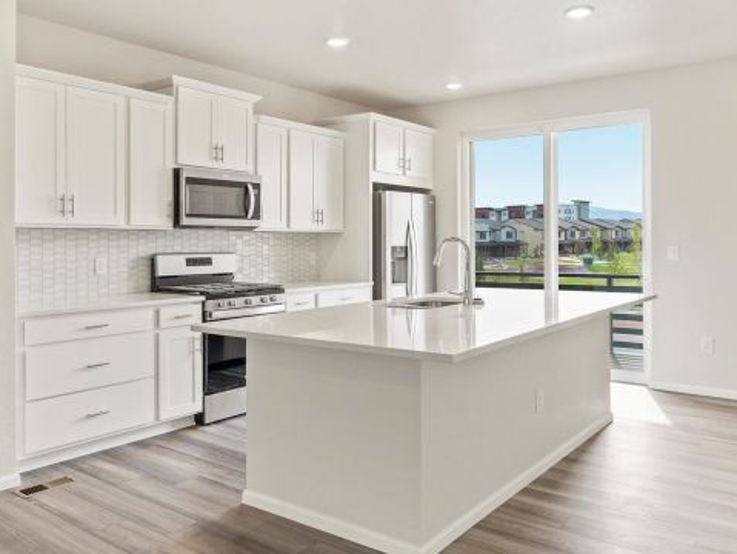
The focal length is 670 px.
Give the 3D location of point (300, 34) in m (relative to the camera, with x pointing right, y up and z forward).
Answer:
(-0.44, 1.58, 4.28)

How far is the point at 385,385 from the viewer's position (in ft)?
8.64

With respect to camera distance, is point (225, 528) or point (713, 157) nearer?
point (225, 528)

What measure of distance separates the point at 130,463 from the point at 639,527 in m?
2.52

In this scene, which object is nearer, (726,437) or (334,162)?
(726,437)

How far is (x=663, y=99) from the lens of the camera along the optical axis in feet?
17.4

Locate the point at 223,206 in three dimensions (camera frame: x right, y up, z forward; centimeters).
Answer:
(-101, 49, 466)

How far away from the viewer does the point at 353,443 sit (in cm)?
274

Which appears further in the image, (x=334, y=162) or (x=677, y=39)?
(x=334, y=162)

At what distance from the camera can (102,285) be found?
14.0ft

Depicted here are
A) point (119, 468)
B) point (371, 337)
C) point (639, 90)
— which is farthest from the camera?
point (639, 90)

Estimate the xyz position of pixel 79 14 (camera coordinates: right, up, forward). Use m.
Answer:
(-1.71, 1.56, 3.85)

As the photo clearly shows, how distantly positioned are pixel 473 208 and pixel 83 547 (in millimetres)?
4730

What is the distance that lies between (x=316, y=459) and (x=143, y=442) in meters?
1.64

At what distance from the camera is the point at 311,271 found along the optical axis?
19.9ft

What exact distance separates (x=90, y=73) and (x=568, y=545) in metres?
3.80

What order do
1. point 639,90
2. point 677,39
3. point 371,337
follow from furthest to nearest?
1. point 639,90
2. point 677,39
3. point 371,337

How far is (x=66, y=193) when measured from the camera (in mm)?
3721

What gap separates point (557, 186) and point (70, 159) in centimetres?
405

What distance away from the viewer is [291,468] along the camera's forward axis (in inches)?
116

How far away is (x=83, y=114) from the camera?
149 inches

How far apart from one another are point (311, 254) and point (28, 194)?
9.32ft

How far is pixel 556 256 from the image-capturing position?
602 centimetres
